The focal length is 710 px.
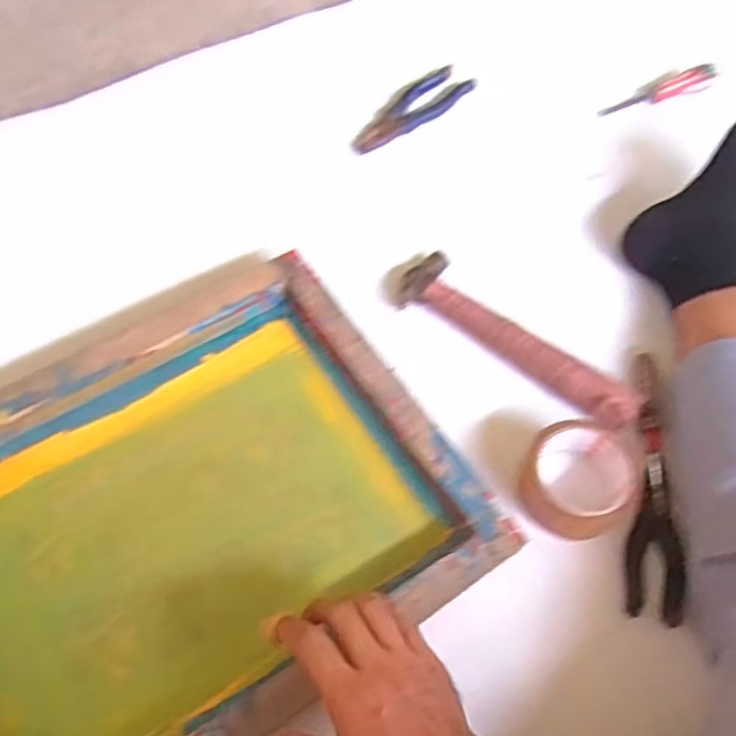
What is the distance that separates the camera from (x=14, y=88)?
0.894 meters

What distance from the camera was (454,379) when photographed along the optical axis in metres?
0.702

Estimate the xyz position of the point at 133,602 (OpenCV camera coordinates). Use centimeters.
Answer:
(-18.8, 18.8, 56.7)

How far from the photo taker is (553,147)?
836 millimetres

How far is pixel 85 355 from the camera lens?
62.8cm

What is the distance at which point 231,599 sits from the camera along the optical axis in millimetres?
576

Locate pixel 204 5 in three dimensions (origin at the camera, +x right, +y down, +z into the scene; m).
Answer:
(-0.233, -0.516, 1.007)

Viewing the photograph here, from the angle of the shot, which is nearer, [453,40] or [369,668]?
[369,668]

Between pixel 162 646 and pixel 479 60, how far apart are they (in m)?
0.765

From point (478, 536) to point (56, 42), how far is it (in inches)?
32.93

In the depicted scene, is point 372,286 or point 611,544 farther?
point 372,286

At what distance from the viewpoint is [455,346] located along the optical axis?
0.705 metres

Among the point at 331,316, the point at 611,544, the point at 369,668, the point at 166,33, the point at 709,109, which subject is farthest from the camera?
the point at 166,33

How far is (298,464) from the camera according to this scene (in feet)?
2.102

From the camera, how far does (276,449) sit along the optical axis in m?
0.648

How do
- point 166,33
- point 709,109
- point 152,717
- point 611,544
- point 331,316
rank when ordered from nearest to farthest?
1. point 152,717
2. point 611,544
3. point 331,316
4. point 709,109
5. point 166,33

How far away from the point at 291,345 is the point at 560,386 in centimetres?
26.1

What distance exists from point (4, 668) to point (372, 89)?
0.719 metres

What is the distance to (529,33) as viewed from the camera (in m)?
0.938

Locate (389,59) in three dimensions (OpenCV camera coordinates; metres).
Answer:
(0.027, -0.394, 0.904)

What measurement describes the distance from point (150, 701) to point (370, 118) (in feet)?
2.151

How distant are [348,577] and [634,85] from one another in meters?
0.694

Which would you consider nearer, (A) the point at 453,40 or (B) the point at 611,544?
(B) the point at 611,544
